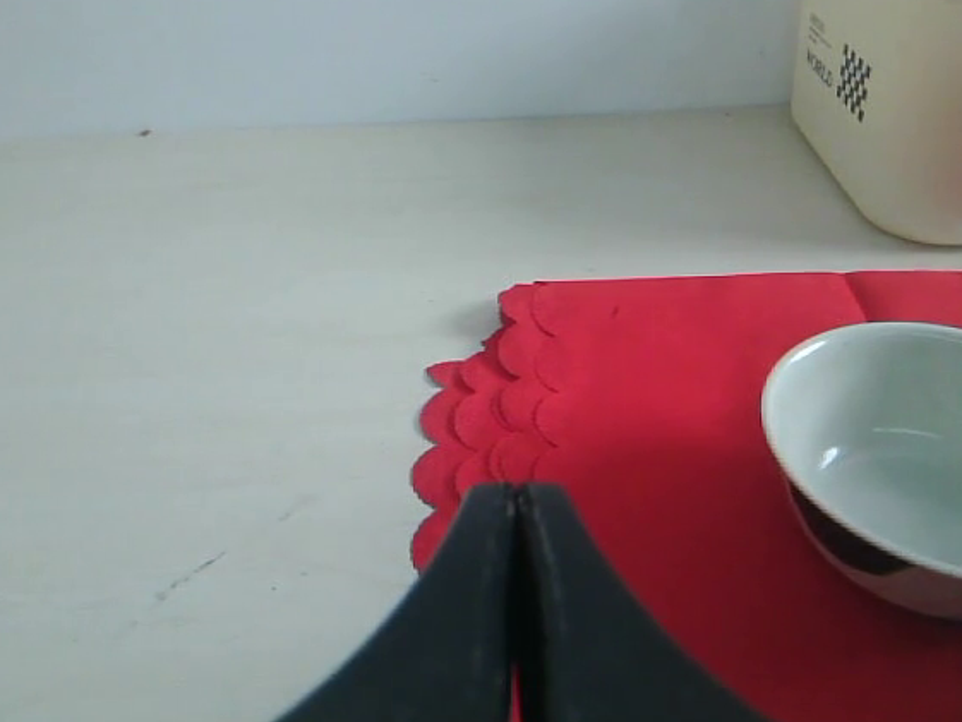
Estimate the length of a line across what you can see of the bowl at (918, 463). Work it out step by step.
Real size: about 10.4 cm
Edge pixels: (913, 323), (913, 609)
Size in pixels = 609 - 323 = 286 px
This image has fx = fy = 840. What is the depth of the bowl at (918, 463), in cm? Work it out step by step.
Distance from the camera = focal length * real size / size in pixels = 840 * 10.4 / 286 = 30.5 cm
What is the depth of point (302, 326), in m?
0.446
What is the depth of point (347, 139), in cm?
64.8
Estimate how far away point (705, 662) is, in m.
0.273
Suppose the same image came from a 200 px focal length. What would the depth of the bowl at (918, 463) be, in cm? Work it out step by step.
Distance from the camera = focal length * real size / size in pixels = 200 * 10.4 / 286 = 7.3 cm
